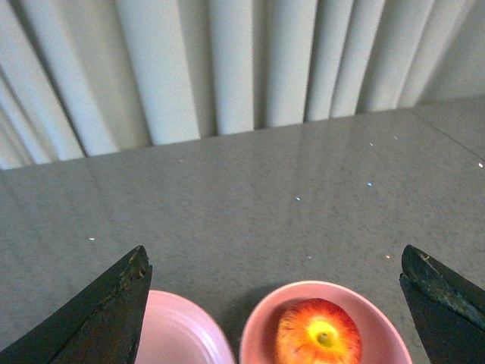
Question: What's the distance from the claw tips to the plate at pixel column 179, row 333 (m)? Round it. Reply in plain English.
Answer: From the fingertips, the distance to the plate at pixel column 179, row 333 comes to 0.24 metres.

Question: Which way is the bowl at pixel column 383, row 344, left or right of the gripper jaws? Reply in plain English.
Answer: Relative to the end effector, the bowl at pixel column 383, row 344 falls on the right.

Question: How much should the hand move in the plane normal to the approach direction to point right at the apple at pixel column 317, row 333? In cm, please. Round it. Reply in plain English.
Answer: To line the gripper up with the apple at pixel column 317, row 333 in its own frame, it should move 5 centimetres to the right and 16 centimetres down.

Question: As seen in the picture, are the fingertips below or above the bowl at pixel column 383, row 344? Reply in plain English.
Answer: The fingertips appear above the bowl at pixel column 383, row 344 in the picture.

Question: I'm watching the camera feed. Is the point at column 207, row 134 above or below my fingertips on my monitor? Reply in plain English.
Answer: The point at column 207, row 134 appears above the fingertips in the image.

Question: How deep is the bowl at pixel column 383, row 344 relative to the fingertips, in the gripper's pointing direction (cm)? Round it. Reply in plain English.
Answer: The gripper's remaining advance to be level with the bowl at pixel column 383, row 344 is 8 centimetres.

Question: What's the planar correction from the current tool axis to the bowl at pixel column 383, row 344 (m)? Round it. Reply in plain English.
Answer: In the tool frame, pointing the fingers straight at the bowl at pixel column 383, row 344 calls for a shift of 0.11 metres to the right and 0.17 metres down.

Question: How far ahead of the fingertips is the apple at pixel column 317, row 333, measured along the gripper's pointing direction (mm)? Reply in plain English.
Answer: Depth-wise, along the approach, the apple at pixel column 317, row 333 lies in front of the fingers by 75 millimetres.

